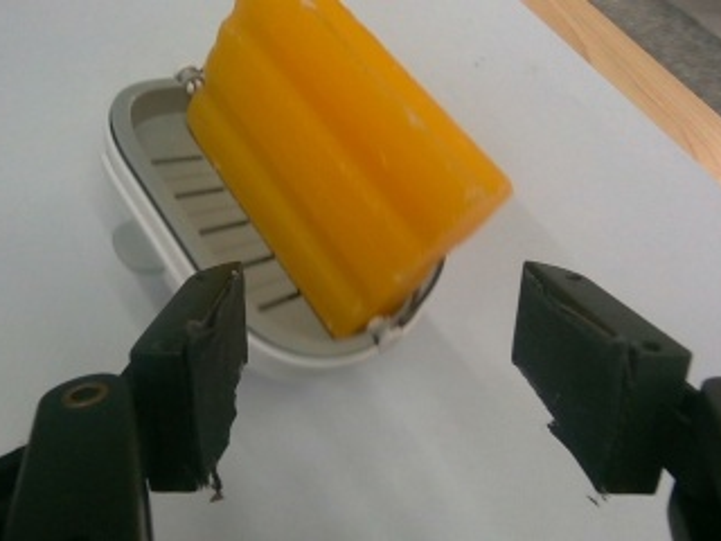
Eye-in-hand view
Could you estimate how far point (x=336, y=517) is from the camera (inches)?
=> 6.8 inches
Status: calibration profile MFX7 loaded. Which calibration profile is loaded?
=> MFX7
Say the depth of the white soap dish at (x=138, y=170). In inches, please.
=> 6.3 inches
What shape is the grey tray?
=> It is an oblong with rounded ends.
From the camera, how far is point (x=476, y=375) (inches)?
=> 7.8 inches
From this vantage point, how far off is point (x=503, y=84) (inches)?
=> 10.2 inches
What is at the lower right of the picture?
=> It is a dark gripper finger.
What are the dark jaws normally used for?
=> Gripping objects
